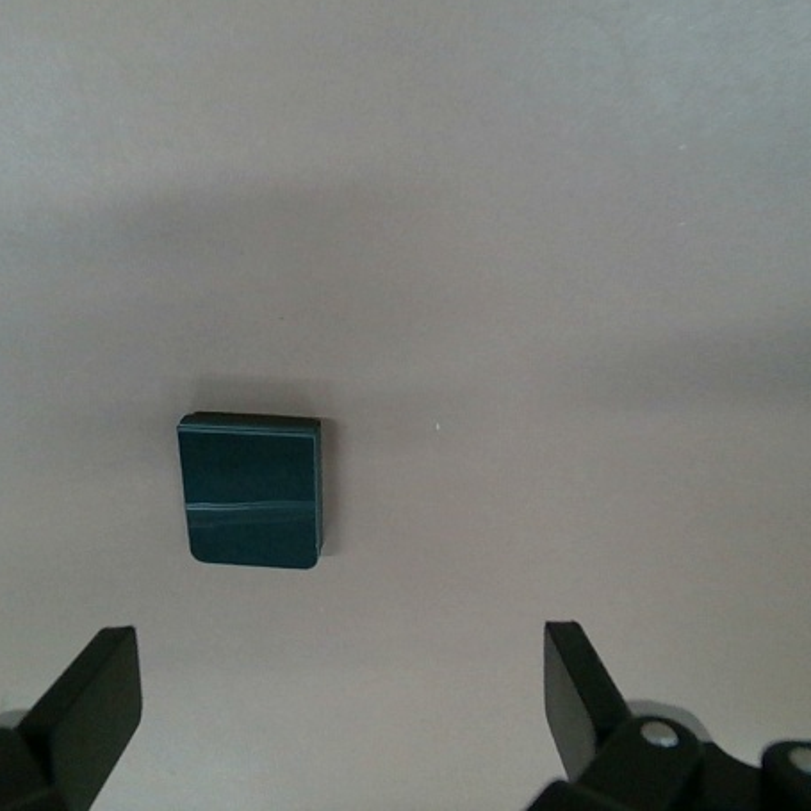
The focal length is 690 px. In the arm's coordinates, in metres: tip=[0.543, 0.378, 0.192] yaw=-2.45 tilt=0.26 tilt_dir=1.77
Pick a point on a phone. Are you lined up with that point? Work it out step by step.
Phone: at (253, 491)
Spot straight below the gripper: (409, 376)
Offset right in the picture ≈ -0.078 m
Offset up in the picture ≈ -0.058 m
Picture right, in the arm's axes = (cos(yaw), sin(yaw)) = (cos(-2.45), sin(-2.45)) = (-0.770, -0.638)
Picture up, in the arm's axes = (-sin(yaw), cos(yaw)) = (0.638, -0.770)
Move = offset right × picture right + offset up × picture up = -0.078 × (-0.770, -0.638) + (-0.058) × (0.638, -0.770) = (0.023, 0.094) m
Target = tip + move = (0.543, 0.378) + (0.023, 0.094) = (0.566, 0.472) m
Length of the move = √(0.023² + 0.094²) = 0.097 m
Lined up (within 0.02 m)? 0.097 ≥ 0.02, so no
